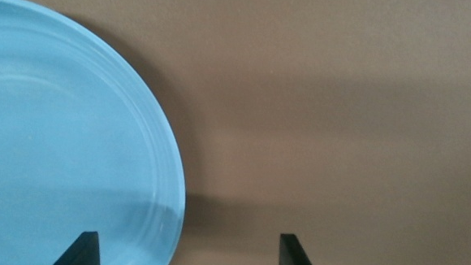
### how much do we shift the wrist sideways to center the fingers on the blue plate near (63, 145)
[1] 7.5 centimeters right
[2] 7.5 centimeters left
2

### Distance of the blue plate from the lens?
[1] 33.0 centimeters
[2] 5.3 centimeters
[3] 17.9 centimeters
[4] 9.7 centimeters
3

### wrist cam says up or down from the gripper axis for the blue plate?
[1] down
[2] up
2

